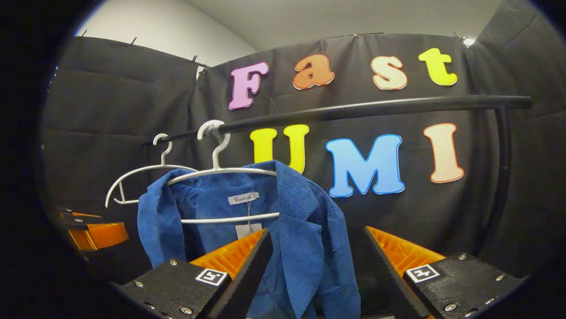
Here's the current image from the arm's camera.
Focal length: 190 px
Query: Would the spot at pixel (310,173) be more than 1.2 m from the camera in this shot?
Result: No.
Query: Would the spot at pixel (468,166) be more than 0.3 m from the camera in this shot?
Result: Yes.
Query: Would the spot at pixel (205,100) be more than 0.7 m from the camera in this shot?
Result: Yes.
